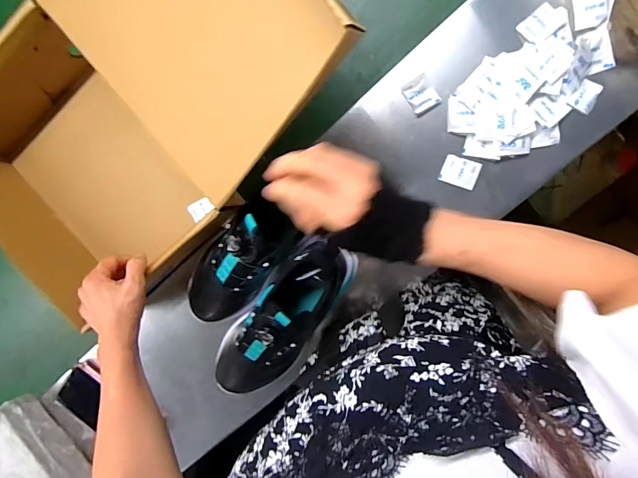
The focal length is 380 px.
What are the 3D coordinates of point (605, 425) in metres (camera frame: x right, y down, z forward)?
(0.148, 0.096, 0.184)

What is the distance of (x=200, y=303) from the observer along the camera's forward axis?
0.513m

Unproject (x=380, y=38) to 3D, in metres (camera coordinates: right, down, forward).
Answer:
(0.084, -0.269, 0.510)

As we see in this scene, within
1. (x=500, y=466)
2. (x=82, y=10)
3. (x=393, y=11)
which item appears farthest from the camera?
(x=393, y=11)

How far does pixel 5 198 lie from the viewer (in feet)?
2.003

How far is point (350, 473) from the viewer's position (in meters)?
0.210

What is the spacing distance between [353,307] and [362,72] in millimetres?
334

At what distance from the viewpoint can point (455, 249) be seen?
1.007ft

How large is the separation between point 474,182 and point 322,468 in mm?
386

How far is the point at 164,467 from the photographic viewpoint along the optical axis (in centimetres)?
36.9

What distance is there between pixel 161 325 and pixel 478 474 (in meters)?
0.505

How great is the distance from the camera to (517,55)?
0.440 meters

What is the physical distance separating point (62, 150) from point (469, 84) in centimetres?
59.1

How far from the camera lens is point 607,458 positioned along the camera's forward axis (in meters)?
0.168

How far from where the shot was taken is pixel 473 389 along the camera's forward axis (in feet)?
0.701

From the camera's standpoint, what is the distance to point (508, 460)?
0.598 ft

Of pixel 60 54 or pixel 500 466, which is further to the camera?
pixel 60 54

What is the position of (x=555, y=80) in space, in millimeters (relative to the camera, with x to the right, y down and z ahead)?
(282, -188, 436)

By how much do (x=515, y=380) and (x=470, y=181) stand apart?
32.0 centimetres

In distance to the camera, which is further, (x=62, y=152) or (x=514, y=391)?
(x=62, y=152)

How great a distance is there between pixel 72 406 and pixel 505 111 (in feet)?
2.449

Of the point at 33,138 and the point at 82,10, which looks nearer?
the point at 82,10

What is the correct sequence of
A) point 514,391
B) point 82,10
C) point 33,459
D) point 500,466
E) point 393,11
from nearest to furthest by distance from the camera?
point 500,466, point 514,391, point 82,10, point 393,11, point 33,459
